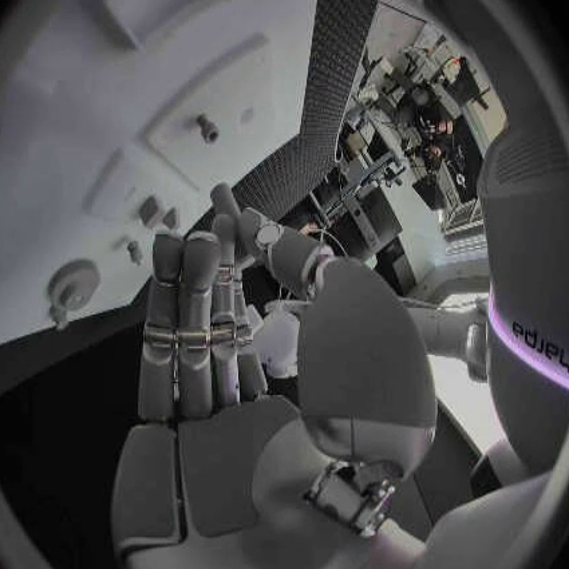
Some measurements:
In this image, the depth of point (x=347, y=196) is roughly 46.1 inches.
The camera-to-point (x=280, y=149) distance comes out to 10.5 inches.
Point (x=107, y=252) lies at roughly 5.5 inches from the camera.
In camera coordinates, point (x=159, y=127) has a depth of 3.8 inches.
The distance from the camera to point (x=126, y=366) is 11.9 inches.
